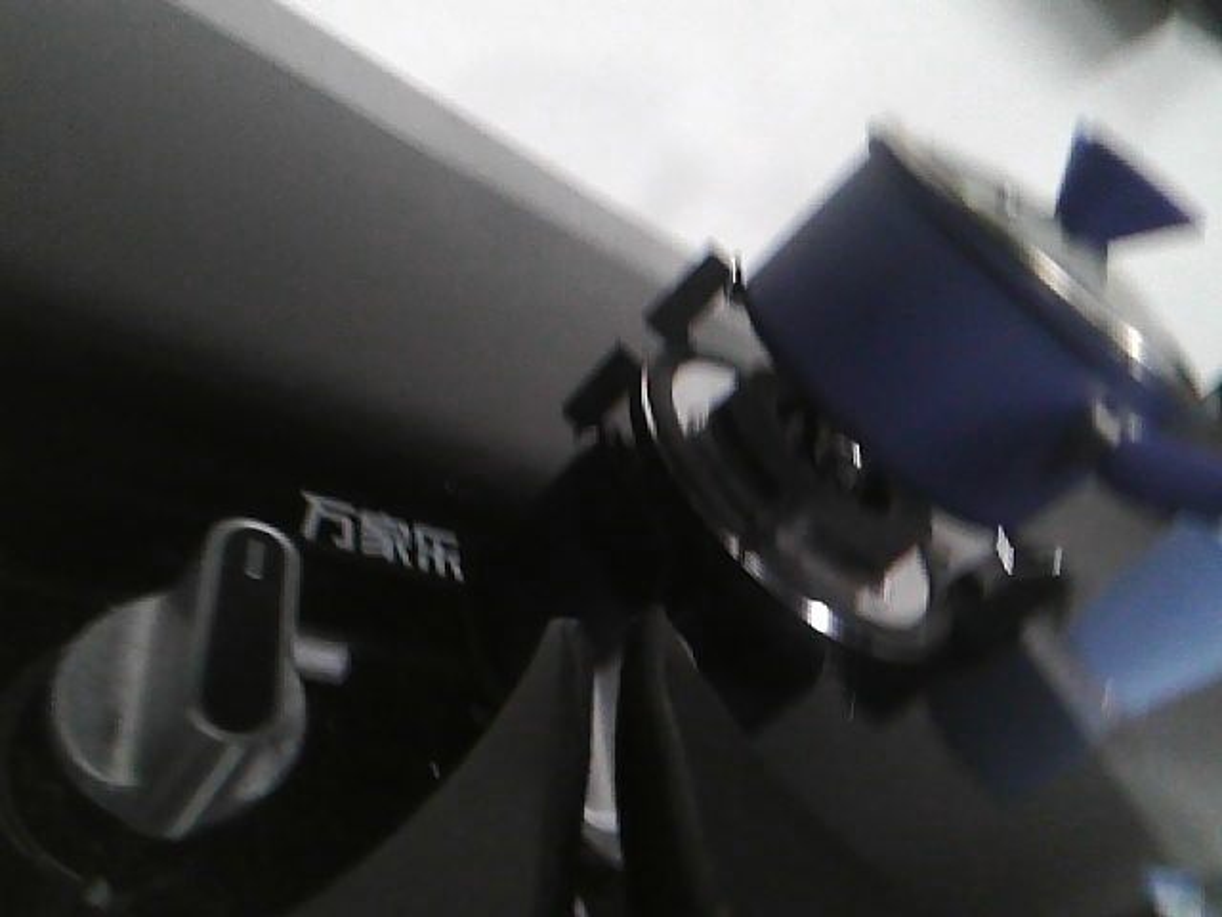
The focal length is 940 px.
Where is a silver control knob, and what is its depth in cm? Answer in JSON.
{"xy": [189, 681], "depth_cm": 14.1}
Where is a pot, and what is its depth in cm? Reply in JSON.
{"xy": [917, 342], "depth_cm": 33.7}
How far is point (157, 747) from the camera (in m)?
0.141
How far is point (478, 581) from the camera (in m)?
0.258
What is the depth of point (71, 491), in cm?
19.3
